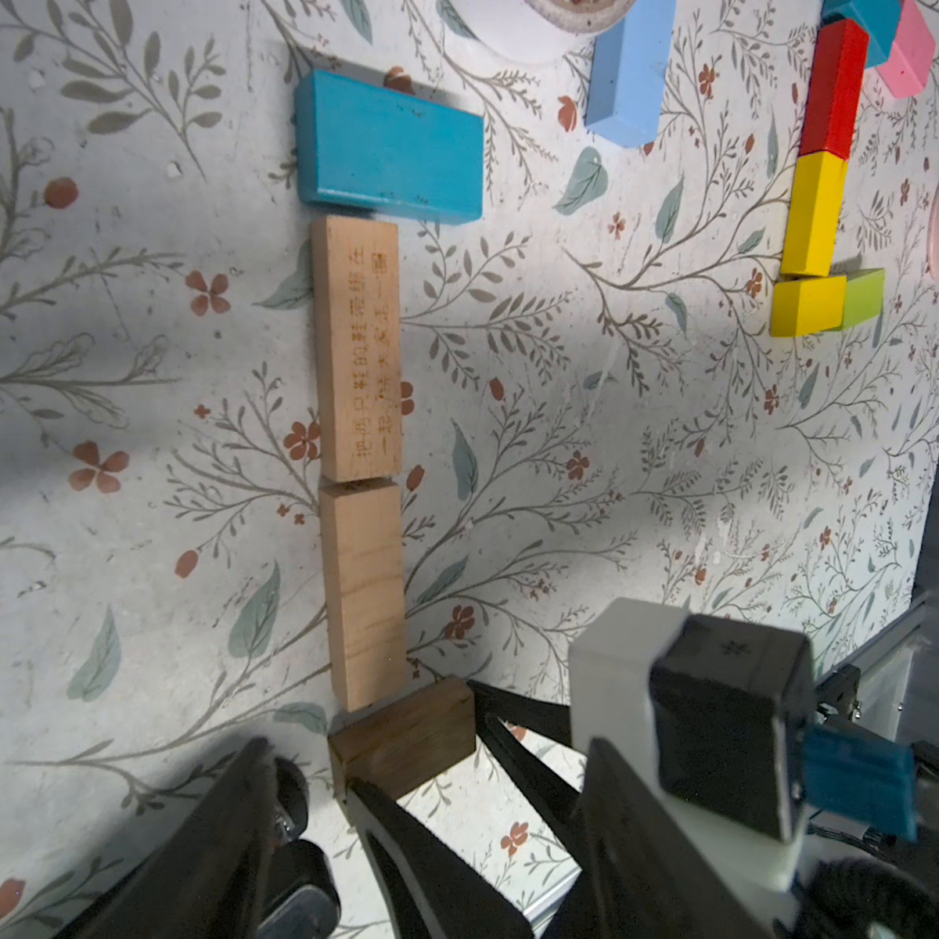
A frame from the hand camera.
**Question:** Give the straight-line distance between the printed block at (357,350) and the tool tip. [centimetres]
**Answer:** The printed block at (357,350) sits 11.0 cm from the gripper's fingertips.

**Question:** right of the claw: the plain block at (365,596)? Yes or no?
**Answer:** No

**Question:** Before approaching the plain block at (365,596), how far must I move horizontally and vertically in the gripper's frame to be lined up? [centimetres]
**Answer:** To line the gripper up with the plain block at (365,596) in its own frame, it should move 2.1 cm to the left and 3.0 cm down.

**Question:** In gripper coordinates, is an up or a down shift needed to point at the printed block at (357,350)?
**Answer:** In the end effector's frame, the vertical direction toward the printed block at (357,350) is up.

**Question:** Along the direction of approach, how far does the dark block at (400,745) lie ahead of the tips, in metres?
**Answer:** Ignoring sideways offset, the dark block at (400,745) is ahead of the fingertips along the approach axis by 0.069 m.

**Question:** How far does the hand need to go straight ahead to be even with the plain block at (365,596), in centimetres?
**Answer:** Depth-wise, along the approach, the plain block at (365,596) lies in front of the fingers by 8.0 cm.

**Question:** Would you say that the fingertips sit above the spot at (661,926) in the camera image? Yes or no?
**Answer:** Yes.

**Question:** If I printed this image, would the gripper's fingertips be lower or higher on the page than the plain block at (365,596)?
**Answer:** In the image, the gripper's fingertips appear lower than the plain block at (365,596).

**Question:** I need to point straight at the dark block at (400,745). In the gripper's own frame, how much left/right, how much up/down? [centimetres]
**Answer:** The sideways and vertical offset from the gripper's axis to the dark block at (400,745) is 1.0 cm to the left and 8.7 cm down.

